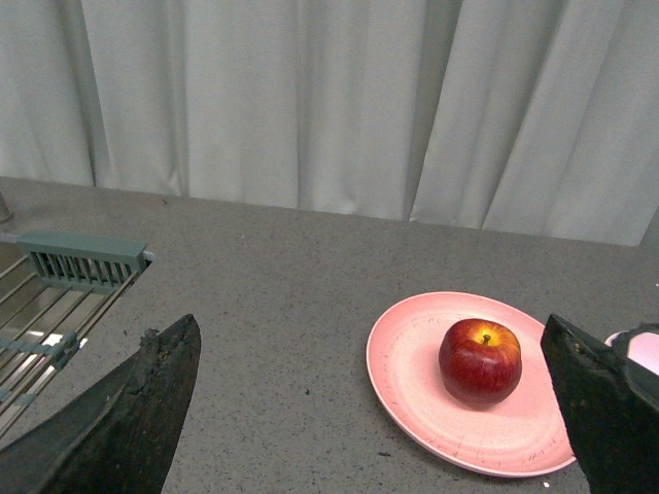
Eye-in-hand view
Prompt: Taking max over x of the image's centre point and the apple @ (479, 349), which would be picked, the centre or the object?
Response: The object

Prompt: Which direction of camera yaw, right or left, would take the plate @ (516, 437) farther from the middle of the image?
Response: Left

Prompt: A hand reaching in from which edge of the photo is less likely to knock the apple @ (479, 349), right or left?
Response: Left

